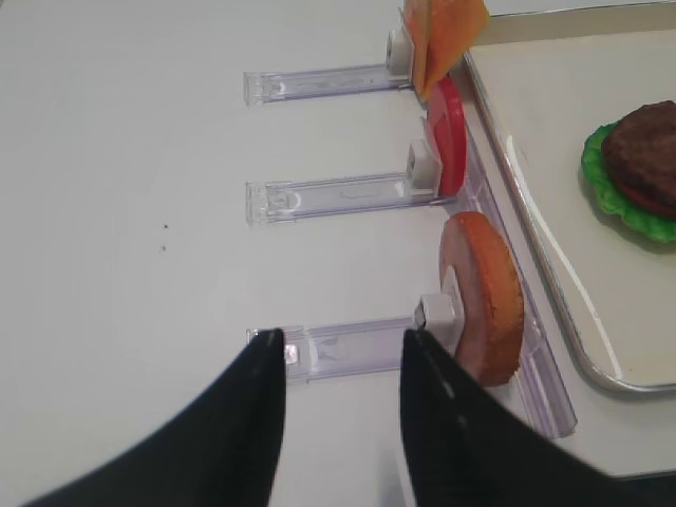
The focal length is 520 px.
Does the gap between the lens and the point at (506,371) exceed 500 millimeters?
no

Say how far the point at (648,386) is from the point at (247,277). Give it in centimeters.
23.7

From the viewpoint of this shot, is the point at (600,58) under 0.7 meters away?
yes

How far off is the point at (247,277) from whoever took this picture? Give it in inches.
13.5

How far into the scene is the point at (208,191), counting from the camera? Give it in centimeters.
38.4

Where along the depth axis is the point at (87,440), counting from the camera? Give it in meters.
0.299

